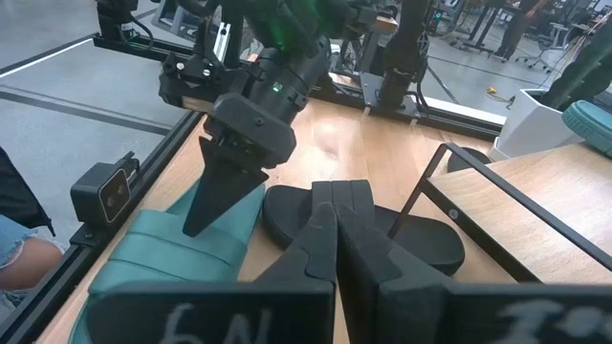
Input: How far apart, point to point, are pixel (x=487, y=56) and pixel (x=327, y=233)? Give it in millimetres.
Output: 5579 mm.
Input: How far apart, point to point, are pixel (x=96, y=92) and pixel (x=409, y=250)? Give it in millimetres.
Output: 2372 mm.
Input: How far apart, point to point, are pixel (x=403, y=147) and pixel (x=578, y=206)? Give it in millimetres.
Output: 341 mm.
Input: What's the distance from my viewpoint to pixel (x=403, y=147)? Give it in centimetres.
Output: 58.6 cm.
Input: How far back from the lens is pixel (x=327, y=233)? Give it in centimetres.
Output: 7.9 cm.
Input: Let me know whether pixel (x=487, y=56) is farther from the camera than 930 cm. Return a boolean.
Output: False
